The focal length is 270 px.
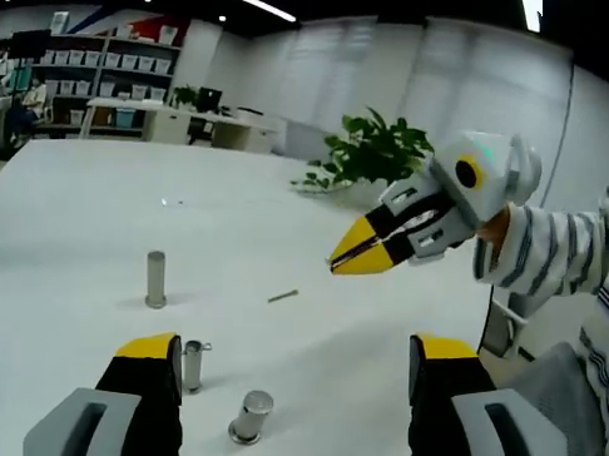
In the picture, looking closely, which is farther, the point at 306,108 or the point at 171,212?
the point at 306,108

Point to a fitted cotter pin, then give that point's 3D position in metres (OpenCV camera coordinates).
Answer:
(207,348), at (-0.073, 0.093, 0.180)

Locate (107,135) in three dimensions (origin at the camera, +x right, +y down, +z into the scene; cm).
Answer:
(-348.8, -163.9, 356.5)

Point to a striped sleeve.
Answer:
(574,256)

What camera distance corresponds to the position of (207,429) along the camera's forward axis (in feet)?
0.522

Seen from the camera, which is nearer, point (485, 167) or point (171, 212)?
point (485, 167)

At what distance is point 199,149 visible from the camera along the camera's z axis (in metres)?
1.004

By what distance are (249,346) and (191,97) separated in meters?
3.443

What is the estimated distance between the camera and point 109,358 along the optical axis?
0.567ft

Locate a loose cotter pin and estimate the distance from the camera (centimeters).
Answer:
[285,296], 36.1 centimeters

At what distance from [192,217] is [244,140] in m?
2.976

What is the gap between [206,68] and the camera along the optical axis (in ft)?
14.648

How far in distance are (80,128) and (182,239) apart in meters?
5.002

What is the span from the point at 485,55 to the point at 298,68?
108.77 inches

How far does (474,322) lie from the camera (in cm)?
44.9

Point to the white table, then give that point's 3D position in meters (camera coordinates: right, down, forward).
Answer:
[62, 204], at (-0.437, -0.040, 0.331)

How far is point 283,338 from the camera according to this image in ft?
0.947

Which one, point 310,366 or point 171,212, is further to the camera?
point 171,212

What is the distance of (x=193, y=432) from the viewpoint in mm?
151

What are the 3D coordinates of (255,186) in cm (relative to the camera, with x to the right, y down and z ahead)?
(-14.7, -12.5, 77.9)

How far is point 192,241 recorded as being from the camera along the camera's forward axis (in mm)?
403
